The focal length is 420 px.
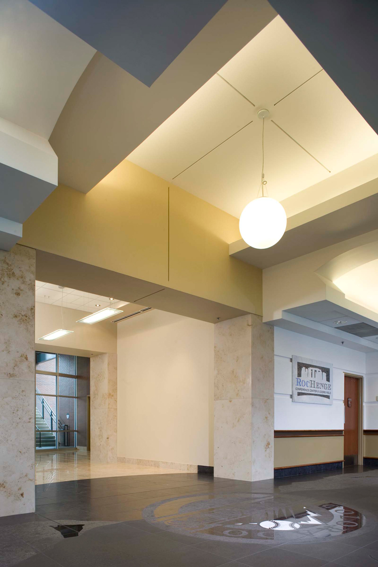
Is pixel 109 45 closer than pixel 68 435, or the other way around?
pixel 109 45

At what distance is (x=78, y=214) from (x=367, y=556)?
5438 millimetres

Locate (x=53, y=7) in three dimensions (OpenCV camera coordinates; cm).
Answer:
(-94, -192, 290)

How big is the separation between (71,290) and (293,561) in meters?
9.41

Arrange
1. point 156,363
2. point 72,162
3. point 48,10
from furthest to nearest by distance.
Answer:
point 156,363 > point 72,162 > point 48,10

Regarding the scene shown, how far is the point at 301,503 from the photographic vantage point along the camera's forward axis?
19.9 ft

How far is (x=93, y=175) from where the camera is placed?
19.6 ft

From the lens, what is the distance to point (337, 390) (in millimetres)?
11789

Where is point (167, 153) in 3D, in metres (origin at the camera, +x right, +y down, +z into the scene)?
(-0.37, -2.22, 7.11)

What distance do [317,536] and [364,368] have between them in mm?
9994

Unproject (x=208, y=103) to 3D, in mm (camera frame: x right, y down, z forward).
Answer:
(276, -2563, 5922)

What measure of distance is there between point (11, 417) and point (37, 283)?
6.61 meters

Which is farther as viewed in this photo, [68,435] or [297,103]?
[68,435]

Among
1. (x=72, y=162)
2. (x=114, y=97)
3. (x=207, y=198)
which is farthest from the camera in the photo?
(x=207, y=198)

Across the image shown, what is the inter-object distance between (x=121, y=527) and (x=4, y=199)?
12.6 ft

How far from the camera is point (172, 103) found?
4.62 metres

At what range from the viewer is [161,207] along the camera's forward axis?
7609 millimetres

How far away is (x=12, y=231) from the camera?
16.7 feet

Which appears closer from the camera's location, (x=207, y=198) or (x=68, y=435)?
(x=207, y=198)

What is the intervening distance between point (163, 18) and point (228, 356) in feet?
24.0

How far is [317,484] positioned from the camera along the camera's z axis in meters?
8.15

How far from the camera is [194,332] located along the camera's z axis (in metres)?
11.1

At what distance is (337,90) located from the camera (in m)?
5.57
